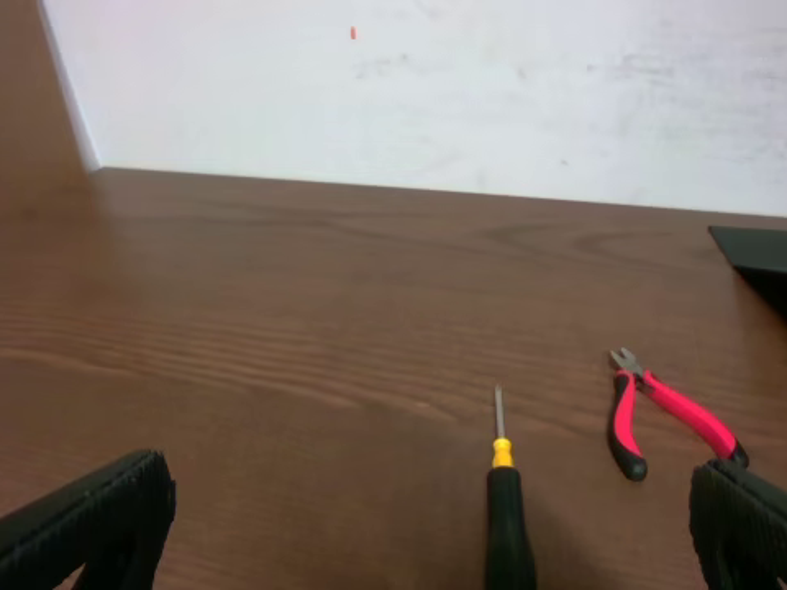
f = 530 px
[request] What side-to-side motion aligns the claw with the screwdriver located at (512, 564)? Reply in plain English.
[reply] It comes to 3.7 cm to the right.
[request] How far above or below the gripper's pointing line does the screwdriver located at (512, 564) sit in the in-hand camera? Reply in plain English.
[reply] 14.5 cm down in the wrist view.
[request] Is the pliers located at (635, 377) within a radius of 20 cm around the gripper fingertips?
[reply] No.
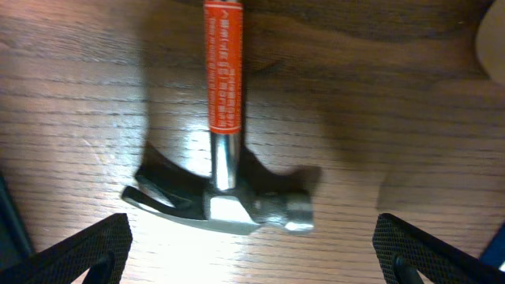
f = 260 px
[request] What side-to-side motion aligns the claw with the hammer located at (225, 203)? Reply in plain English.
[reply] It comes to 0.8 cm to the left.
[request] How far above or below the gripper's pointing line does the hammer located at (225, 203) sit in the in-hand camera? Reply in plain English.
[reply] 1.5 cm up in the wrist view.
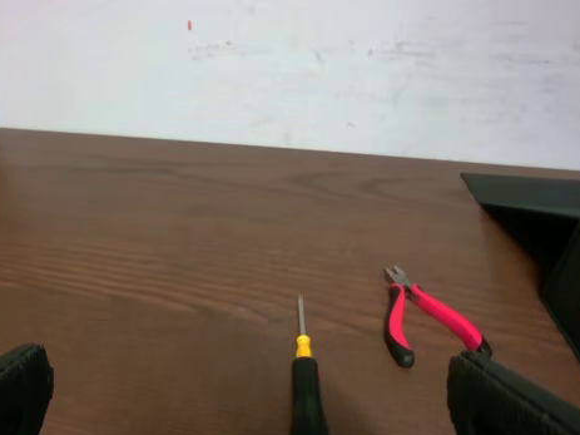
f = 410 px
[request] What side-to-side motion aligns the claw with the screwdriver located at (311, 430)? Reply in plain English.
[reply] It comes to 3.7 cm to the right.
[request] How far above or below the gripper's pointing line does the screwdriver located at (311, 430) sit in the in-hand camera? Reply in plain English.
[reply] 14.5 cm down in the wrist view.
